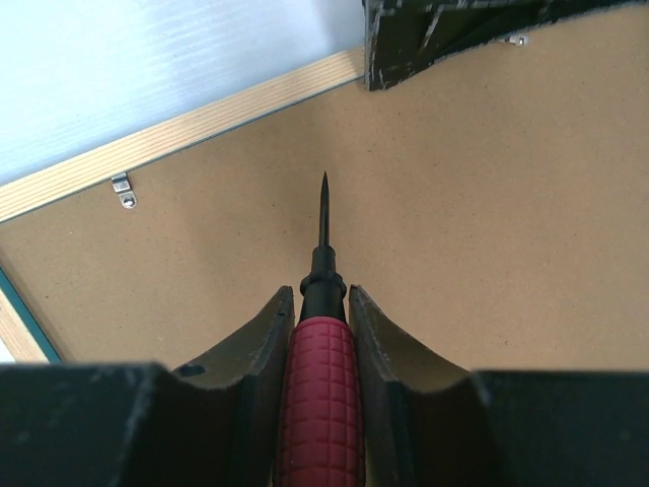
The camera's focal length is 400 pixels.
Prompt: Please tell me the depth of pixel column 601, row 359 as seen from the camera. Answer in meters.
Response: 0.289 meters

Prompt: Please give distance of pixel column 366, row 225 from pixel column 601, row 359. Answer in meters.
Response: 0.210 meters

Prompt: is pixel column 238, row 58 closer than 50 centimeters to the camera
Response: yes

